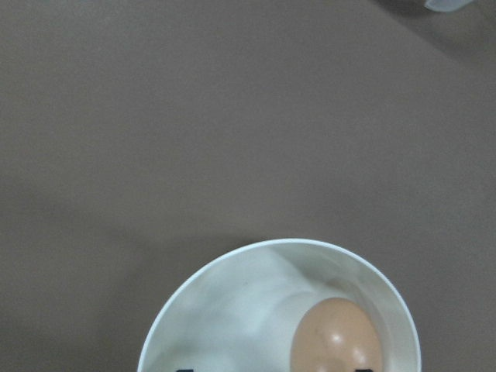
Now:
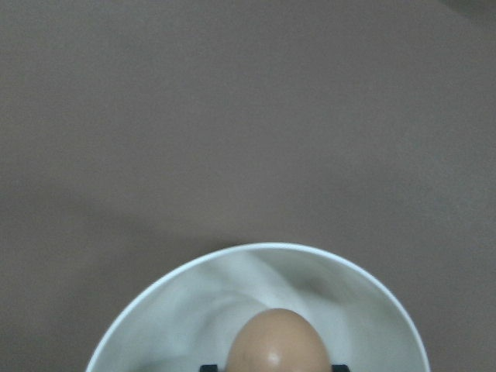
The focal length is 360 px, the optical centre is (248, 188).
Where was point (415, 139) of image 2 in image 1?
[412, 162]
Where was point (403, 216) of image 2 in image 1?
[401, 227]
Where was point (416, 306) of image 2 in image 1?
[412, 304]
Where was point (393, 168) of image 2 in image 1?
[393, 187]
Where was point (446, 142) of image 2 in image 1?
[439, 165]
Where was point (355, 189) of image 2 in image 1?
[361, 204]
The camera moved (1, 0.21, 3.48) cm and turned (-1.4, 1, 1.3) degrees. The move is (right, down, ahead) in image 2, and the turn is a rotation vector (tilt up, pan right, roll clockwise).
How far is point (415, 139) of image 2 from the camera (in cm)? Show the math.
Match in image 1: (412, 162)
Lens distortion: small
Without the rotation = (412, 162) rotated by (1.4, -1, -1.3) degrees = (404, 150)
Shift in x = 404 - 415 = -11 px
Pixels from centre = 404 - 248 = 156 px
Depth = (focal length × move right - pixels from centre × move ahead) / shift = (360 × 1 - 156 × 3.48) / (-11) = (360 - 542.88) / (-11) = -182.88 / (-11) = 16.6 cm
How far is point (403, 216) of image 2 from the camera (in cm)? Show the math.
Match in image 1: (401, 227)
Lens distortion: small
Without the rotation = (401, 227) rotated by (1.4, -1, -1.3) degrees = (394, 214)
Shift in x = 394 - 403 = -9 px, too small to triangulate
Depth by eye ≈ 17.2 cm
